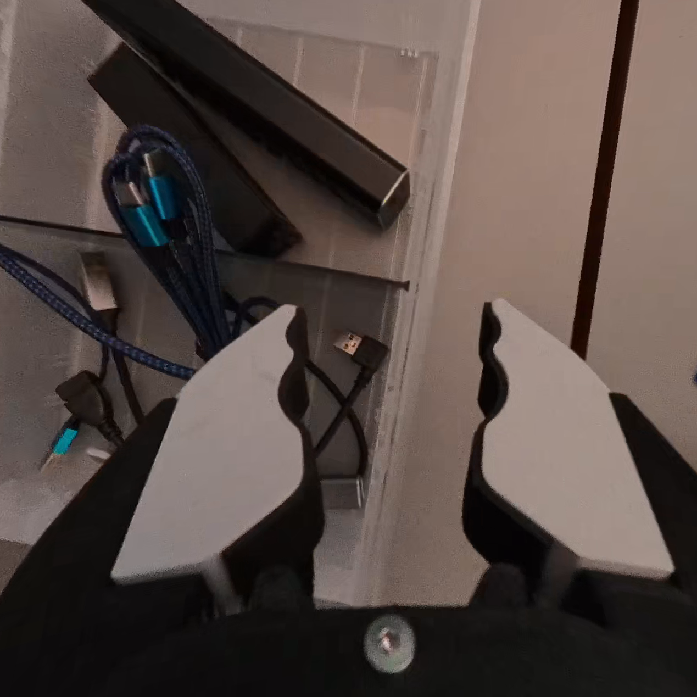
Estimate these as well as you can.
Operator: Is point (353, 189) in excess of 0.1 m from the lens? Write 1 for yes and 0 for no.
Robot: 1
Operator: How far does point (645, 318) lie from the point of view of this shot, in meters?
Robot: 0.249 m
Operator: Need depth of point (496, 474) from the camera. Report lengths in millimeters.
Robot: 73 mm
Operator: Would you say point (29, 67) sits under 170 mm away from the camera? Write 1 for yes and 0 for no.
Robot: 0
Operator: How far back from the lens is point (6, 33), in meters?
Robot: 0.208 m
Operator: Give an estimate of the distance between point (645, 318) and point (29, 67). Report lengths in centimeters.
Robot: 34.7 cm
